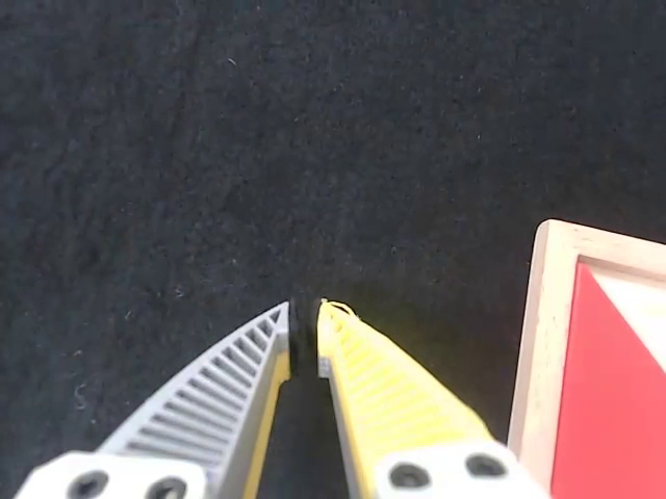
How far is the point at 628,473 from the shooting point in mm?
134

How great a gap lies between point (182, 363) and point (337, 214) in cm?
6.7

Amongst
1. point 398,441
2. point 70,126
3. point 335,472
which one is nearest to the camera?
point 398,441

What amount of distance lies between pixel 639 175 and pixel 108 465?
17.7cm

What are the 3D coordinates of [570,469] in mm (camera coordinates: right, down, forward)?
(70, 64, 134)

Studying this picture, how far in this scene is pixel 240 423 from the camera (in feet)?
0.279

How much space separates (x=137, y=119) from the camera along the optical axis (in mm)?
161

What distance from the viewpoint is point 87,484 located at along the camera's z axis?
0.068m

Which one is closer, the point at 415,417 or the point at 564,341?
the point at 415,417

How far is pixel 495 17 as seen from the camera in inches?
6.88

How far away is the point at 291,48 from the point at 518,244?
104 millimetres

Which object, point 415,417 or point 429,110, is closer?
point 415,417

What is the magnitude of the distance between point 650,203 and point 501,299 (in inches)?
2.48

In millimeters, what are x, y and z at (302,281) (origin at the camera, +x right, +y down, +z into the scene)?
(-6, 12, 150)

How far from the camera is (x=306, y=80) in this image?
16.6 centimetres

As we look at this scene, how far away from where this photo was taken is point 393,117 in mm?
164

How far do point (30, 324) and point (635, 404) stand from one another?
7.16 inches

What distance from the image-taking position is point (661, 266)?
15.2 cm

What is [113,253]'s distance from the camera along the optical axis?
15.0cm

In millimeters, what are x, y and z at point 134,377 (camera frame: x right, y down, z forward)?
(-56, 40, 142)

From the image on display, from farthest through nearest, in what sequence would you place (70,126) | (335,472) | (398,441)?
(70,126) → (335,472) → (398,441)

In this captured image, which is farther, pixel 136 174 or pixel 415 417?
pixel 136 174

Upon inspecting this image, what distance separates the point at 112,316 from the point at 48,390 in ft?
0.090
